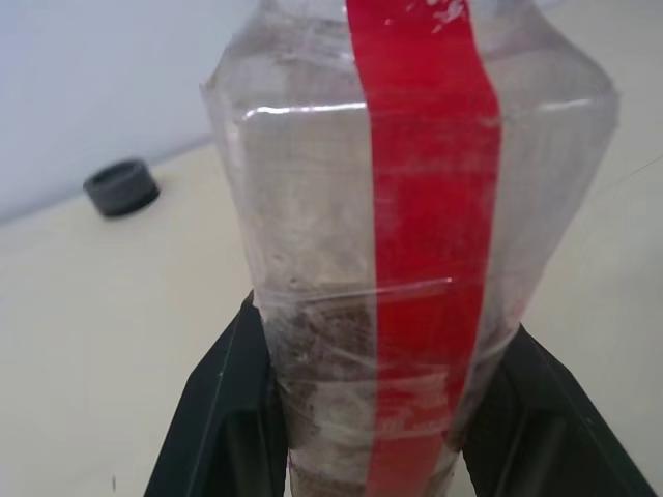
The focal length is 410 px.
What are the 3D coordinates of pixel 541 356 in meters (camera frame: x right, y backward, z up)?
(0.034, -0.068, -0.018)

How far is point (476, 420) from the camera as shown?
6.7 cm

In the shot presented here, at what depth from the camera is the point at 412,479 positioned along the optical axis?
67 millimetres

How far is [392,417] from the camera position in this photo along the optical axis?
60mm

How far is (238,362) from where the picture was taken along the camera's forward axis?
0.06m

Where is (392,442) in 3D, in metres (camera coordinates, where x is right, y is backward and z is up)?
(0.009, -0.062, -0.030)

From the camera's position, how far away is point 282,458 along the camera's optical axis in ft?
0.22

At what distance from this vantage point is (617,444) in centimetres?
6.1

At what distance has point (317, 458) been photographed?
0.220 feet

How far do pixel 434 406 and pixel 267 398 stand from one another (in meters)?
0.03

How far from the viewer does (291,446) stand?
0.223ft

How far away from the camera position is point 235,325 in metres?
0.07

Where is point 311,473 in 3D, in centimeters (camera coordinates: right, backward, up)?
(-0.4, -6.9, -3.8)
